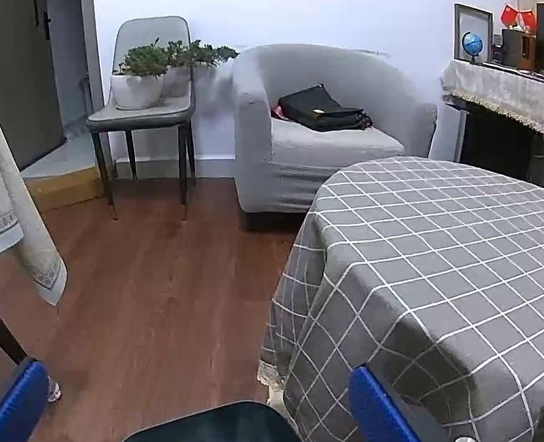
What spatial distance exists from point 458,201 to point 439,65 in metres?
1.617

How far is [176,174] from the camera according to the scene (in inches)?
75.55

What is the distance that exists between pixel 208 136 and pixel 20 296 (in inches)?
46.61

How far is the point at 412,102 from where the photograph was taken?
49.21 inches

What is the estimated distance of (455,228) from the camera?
0.389m

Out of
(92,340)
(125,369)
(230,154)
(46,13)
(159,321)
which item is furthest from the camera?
(46,13)

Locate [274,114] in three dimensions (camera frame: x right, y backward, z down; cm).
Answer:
(2.2, -156.4, -44.5)

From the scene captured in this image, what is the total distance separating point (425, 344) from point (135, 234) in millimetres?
1301

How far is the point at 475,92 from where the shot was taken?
59.32 inches

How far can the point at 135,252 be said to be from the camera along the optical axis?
127.2 cm

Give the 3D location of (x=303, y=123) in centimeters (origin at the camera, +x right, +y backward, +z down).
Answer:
(13.0, -145.6, -37.9)

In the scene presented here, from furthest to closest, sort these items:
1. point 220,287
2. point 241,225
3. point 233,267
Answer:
point 241,225 > point 233,267 > point 220,287

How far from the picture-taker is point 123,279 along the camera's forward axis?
3.697 ft

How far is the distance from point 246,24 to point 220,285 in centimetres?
121.6

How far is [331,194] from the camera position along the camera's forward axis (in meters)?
0.441

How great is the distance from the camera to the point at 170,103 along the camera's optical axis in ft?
4.863

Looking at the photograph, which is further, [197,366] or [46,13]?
[46,13]

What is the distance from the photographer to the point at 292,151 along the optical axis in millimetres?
1244

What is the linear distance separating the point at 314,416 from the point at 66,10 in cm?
328.9

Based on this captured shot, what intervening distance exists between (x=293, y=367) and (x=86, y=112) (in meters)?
3.389

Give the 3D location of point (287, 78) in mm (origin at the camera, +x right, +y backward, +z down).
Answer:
(88, -1601, -624)

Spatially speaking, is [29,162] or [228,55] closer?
[228,55]

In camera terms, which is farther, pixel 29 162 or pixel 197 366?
pixel 29 162
